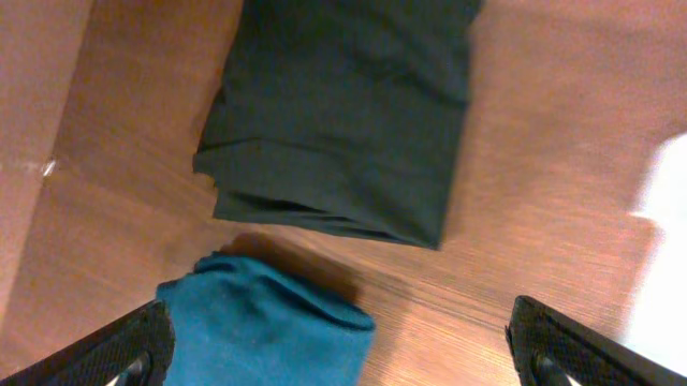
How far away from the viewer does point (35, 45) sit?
1.163ft

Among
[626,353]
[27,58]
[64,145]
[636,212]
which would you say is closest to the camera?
[626,353]

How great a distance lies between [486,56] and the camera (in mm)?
294

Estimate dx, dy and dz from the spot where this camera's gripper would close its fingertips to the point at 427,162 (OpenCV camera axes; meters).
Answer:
(0.066, -0.058, 0.178)

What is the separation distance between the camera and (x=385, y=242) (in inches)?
12.14

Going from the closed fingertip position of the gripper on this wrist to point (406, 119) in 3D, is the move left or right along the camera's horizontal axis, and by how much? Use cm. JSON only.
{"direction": "right", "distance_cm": 4.9}

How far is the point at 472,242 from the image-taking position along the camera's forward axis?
29.2 cm

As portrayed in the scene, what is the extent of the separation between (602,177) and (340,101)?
0.703 feet

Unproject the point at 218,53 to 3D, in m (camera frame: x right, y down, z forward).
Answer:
(-0.128, -0.143, 0.351)

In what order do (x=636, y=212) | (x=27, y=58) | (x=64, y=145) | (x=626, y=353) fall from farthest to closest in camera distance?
1. (x=64, y=145)
2. (x=27, y=58)
3. (x=636, y=212)
4. (x=626, y=353)

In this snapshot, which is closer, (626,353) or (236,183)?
(626,353)

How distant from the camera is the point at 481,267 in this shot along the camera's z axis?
290mm

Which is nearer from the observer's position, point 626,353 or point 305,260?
point 626,353

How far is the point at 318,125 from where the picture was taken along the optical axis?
276 mm

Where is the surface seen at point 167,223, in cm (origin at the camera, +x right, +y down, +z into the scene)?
(-18.2, 3.1, 35.8)

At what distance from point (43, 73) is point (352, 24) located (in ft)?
1.118

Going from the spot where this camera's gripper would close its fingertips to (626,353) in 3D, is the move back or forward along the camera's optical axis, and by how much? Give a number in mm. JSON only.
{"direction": "back", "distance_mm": 32}

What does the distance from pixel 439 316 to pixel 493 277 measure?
56mm

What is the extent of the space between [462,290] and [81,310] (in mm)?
402

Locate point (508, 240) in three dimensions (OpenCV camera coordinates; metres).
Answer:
(0.135, 0.039, 0.286)

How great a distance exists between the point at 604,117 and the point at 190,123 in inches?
14.68

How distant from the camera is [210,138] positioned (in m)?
0.300

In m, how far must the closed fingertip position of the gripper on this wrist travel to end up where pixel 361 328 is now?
0.194

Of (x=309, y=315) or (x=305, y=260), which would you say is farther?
(x=305, y=260)

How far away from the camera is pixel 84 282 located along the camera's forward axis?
38.0cm

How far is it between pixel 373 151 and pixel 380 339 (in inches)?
6.51

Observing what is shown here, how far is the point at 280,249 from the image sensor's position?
33.0 cm
